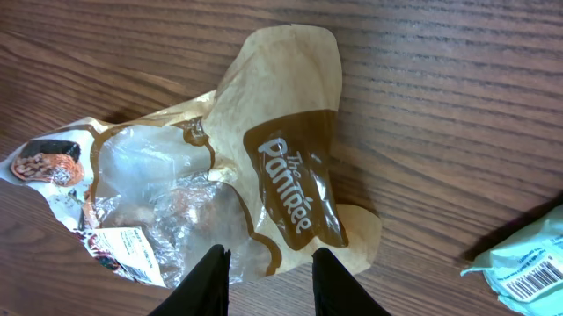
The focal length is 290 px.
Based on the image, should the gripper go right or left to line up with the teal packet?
right
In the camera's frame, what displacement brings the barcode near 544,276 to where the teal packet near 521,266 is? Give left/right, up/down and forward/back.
left 1.0 centimetres, then up 0.5 centimetres, then forward 0.2 centimetres
